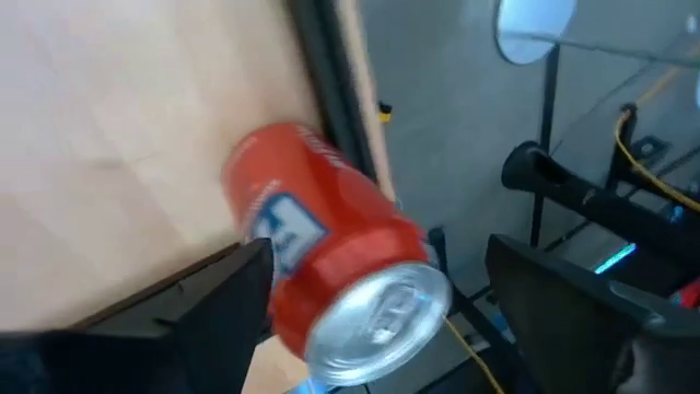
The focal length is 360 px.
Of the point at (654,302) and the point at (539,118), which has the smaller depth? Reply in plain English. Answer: Of the two, the point at (654,302) and the point at (539,118), the one nearest the camera is the point at (654,302).
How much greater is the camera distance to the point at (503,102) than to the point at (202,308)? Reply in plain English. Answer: The additional distance from the camera to the point at (503,102), beyond the point at (202,308), is 1.51 metres.
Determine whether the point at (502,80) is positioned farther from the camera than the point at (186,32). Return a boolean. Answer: True
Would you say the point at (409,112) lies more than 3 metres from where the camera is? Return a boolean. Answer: False
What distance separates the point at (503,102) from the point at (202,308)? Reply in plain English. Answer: Straight-line distance, the point at (503,102) to the point at (202,308): 1.74 metres.
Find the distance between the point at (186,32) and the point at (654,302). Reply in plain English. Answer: The Euclidean distance from the point at (186,32) to the point at (654,302) measures 0.19 metres.
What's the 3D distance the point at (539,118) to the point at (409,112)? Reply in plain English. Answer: Measured in 3D, the distance from the point at (539,118) to the point at (409,112) is 0.81 metres.
